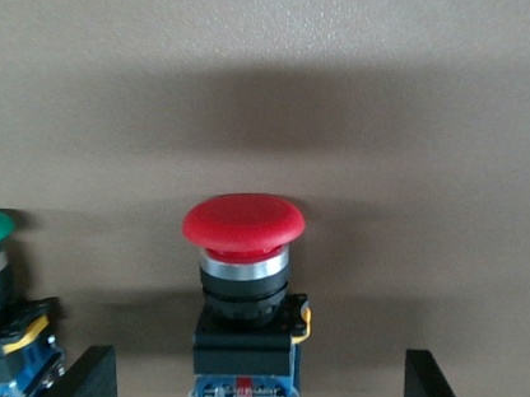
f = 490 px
Q1. Planning a pinch grasp: is the red button narrower than the 70mm finger gap? (Y/N)
A1. Y

